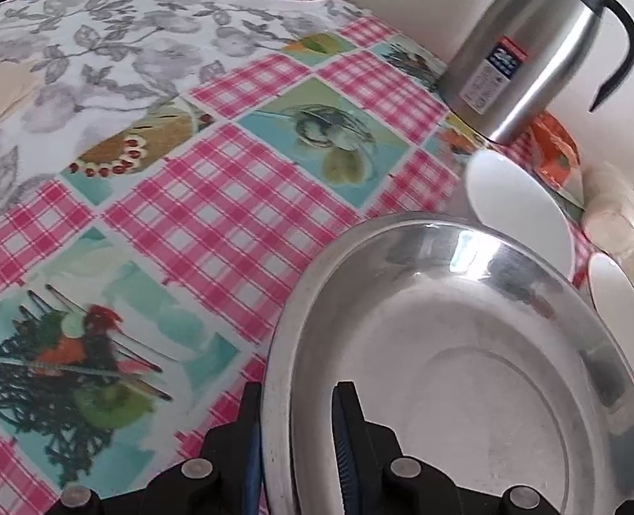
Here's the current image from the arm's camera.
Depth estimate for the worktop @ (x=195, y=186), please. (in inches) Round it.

10 in.

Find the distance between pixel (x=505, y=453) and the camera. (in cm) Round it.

15 cm.

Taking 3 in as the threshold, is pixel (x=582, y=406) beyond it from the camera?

Yes.

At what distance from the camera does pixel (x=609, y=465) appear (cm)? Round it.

15 cm.

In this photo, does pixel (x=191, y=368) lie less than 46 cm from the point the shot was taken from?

Yes.

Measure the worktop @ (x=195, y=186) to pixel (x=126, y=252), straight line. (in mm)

65 mm.

